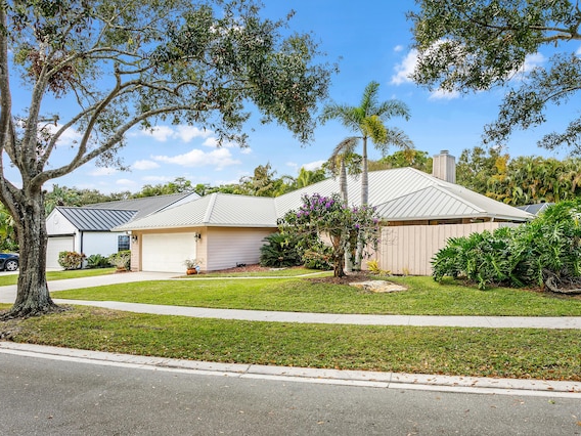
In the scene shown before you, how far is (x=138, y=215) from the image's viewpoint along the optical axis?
28954 mm

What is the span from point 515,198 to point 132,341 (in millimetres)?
41345

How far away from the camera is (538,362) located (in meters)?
5.31

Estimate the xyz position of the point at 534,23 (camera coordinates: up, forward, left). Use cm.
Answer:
(324, 672, -406)

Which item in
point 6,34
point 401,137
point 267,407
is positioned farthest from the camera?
point 401,137

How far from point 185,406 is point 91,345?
337 cm

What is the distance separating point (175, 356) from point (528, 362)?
4.97 metres

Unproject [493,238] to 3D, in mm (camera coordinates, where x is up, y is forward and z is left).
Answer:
(-571, 10986, -5517)

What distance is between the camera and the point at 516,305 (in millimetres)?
8757

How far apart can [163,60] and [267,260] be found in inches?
518

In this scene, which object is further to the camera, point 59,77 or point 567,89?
point 59,77

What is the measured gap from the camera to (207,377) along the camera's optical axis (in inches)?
213

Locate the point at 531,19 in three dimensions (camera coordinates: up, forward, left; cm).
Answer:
(321, 656, -391)

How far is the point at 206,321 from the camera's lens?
8.35m

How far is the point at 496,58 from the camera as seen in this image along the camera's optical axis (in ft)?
25.3

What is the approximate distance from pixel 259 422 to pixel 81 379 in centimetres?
282

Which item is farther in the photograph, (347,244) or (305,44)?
(347,244)

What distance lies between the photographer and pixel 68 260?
24.3 meters

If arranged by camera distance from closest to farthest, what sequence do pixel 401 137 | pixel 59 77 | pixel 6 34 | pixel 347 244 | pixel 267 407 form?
1. pixel 267 407
2. pixel 6 34
3. pixel 59 77
4. pixel 347 244
5. pixel 401 137

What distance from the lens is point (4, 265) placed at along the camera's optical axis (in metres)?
24.5

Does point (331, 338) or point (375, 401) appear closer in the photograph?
point (375, 401)

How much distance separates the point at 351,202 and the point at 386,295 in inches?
421

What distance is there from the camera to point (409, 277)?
13.0m
